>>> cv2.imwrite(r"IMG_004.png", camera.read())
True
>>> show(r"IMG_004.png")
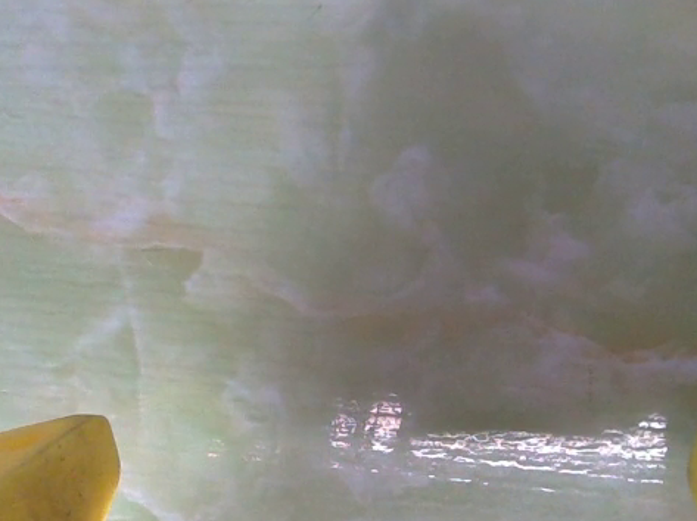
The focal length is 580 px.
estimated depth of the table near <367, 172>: 10.9 centimeters
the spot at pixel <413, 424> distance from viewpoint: 11.7 centimeters
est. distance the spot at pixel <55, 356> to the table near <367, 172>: 7.3 centimeters
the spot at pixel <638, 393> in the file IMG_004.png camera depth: 11.1 centimeters
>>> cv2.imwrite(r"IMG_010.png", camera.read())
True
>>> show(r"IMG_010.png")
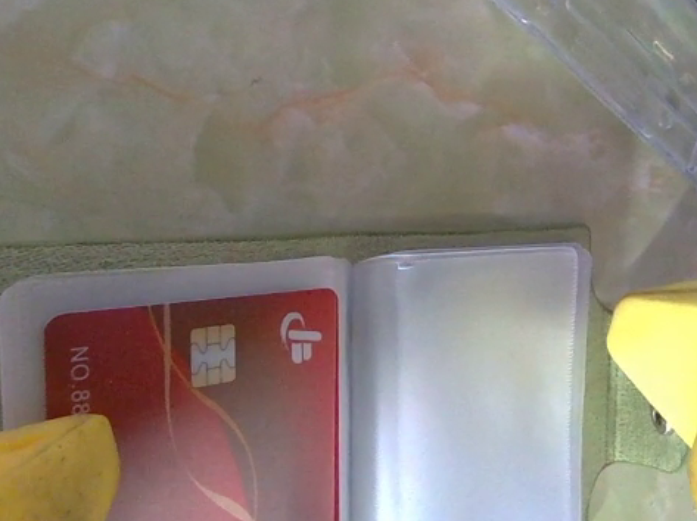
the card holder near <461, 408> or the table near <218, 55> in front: the table
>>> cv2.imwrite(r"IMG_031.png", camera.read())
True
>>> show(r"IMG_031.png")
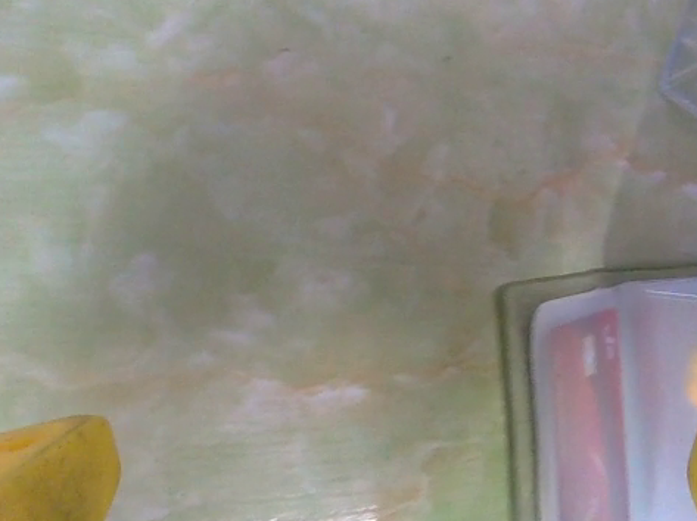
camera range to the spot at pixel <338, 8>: 16.9 centimeters
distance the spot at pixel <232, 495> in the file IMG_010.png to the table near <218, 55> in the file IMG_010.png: 9.5 centimeters
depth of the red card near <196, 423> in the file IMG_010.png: 12.4 centimeters
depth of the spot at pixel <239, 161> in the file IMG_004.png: 11.1 centimeters
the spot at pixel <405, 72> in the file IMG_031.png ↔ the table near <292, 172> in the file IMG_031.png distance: 4.8 centimeters
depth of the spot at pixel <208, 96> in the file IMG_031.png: 16.0 centimeters
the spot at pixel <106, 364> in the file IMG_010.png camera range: 11.6 centimeters
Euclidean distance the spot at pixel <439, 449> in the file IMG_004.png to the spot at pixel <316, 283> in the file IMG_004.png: 4.2 centimeters
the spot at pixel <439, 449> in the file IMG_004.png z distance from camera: 11.7 centimeters
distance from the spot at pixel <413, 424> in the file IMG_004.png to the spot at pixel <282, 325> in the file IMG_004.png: 3.3 centimeters
